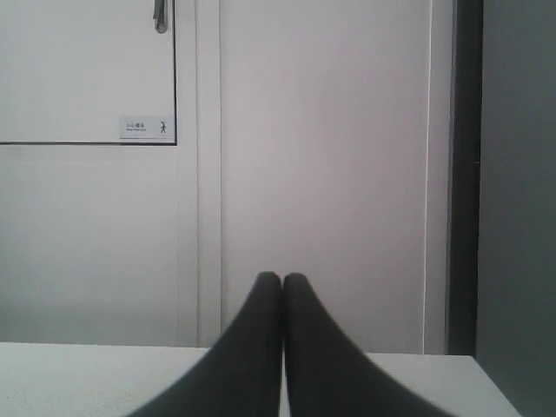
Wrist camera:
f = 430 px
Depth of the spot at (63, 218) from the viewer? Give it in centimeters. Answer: 105.0 cm
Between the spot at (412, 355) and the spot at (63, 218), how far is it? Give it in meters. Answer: 0.839 m
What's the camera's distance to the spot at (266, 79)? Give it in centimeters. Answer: 99.3 cm
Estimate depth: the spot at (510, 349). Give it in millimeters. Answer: 634 mm
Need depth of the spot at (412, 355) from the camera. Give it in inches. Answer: 28.9 in
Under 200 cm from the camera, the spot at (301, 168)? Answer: yes
